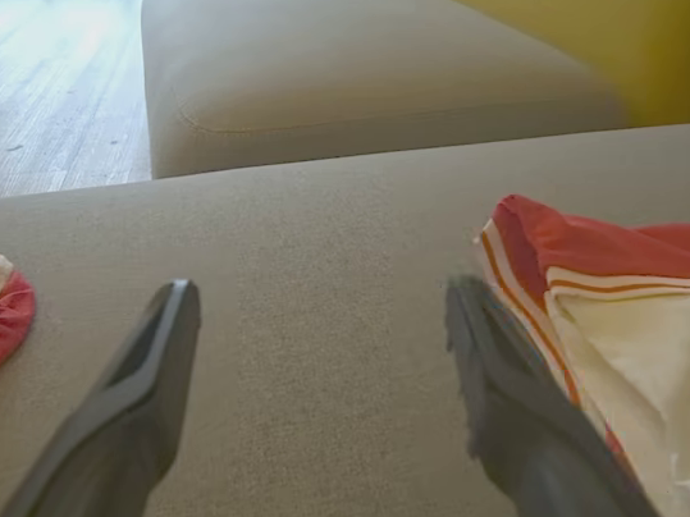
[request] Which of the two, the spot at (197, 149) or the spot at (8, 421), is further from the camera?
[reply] the spot at (197, 149)
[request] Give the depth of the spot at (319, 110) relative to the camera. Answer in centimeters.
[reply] 66.5 cm
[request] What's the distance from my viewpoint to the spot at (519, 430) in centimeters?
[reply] 8.0 cm
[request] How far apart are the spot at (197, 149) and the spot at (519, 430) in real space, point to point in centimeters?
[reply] 61.1 cm
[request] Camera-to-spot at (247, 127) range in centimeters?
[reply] 64.6 cm
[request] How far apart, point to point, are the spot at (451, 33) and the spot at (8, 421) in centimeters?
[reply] 79.2 cm
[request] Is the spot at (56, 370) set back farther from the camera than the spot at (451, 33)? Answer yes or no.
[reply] no
